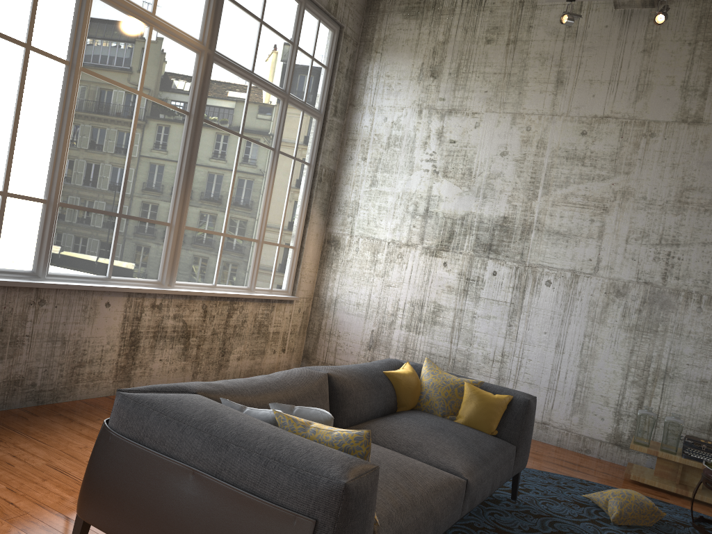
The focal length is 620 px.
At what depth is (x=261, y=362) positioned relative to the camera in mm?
7329

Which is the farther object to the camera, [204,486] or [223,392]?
[223,392]

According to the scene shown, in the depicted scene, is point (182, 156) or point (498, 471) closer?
point (498, 471)

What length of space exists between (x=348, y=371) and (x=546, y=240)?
3561mm

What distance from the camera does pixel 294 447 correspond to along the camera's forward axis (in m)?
2.33

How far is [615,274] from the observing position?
20.9 ft

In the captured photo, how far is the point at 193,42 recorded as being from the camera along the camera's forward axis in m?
5.55

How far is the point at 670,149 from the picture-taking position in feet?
20.3

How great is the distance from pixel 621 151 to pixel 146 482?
5769 mm

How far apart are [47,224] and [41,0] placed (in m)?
1.58

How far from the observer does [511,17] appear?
7.01 meters

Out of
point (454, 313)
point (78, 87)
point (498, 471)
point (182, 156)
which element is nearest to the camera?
point (498, 471)

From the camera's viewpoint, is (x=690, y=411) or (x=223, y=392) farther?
(x=690, y=411)

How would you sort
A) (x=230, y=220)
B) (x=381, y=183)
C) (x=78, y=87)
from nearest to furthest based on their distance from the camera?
(x=78, y=87)
(x=230, y=220)
(x=381, y=183)

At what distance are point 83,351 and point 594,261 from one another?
502 centimetres

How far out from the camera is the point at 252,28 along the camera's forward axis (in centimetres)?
624

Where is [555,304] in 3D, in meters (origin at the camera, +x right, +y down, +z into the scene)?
(2.16, 0.19, 6.64)

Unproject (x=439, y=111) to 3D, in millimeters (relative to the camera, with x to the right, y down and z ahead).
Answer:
(994, -2096, 7371)

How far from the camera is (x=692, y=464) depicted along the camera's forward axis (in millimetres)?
5453

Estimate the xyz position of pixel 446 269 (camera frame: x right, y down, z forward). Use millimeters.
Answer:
(1057, -205, 7236)

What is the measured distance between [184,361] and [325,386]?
114 inches

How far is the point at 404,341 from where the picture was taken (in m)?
7.44

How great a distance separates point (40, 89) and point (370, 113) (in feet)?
13.9
